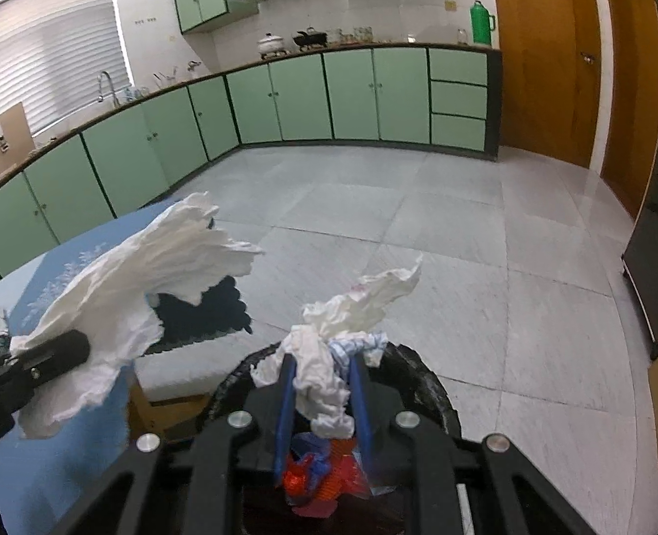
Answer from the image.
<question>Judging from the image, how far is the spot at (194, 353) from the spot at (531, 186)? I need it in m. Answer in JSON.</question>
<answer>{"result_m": 1.825}</answer>
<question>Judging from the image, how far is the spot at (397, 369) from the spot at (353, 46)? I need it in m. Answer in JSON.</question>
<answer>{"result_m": 2.020}</answer>
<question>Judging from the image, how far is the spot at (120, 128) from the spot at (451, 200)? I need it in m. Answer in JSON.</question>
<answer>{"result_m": 1.979}</answer>
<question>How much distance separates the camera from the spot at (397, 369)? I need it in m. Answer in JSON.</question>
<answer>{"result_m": 0.378}</answer>
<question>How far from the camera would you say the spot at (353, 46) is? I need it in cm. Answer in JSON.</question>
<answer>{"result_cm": 159.5}</answer>
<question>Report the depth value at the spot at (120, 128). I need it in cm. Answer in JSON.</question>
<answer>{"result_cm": 141.8}</answer>
